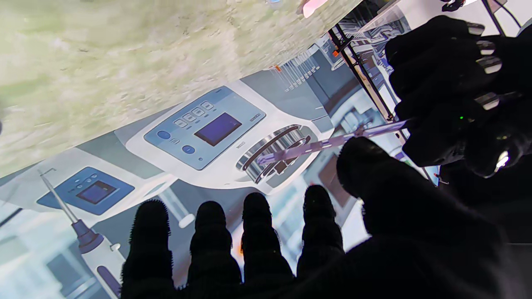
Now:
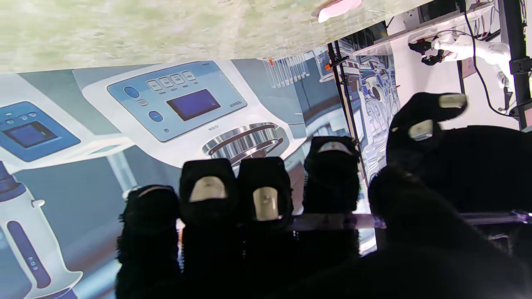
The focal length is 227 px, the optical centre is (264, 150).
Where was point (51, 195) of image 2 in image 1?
[124, 237]
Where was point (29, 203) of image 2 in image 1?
[109, 248]
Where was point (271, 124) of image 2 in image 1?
[294, 126]
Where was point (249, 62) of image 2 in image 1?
[256, 75]
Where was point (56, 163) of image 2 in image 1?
[121, 210]
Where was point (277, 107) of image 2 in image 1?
[295, 108]
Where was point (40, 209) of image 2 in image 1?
[118, 251]
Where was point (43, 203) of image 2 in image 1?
[119, 246]
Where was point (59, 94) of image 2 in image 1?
[109, 154]
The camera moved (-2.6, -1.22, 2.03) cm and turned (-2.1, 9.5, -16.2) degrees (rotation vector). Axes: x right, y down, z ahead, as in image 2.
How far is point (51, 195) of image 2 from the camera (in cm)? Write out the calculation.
In image 1: (124, 237)
Lens distortion: small
Without the rotation = (124, 237) rotated by (2.1, -9.5, 16.2) degrees = (47, 186)
Parallax in y = 186 - 195 = -9 px, too small to triangulate
Estimated depth ~ 38.8 cm
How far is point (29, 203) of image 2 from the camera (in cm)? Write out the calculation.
In image 1: (109, 248)
Lens distortion: small
Without the rotation = (109, 248) rotated by (2.1, -9.5, 16.2) degrees = (24, 193)
Parallax in y = 193 - 203 = -10 px
Pixels from centre = 193 - 150 = 43 px
Depth = (focal length * move down - pixels from centre * move ahead) / parallax = (227 * (-1.22) - 43 * 2.03) / (-10) = (-276.94 - 87.29) / (-10) = -364.23 / (-10) = 36.4 cm
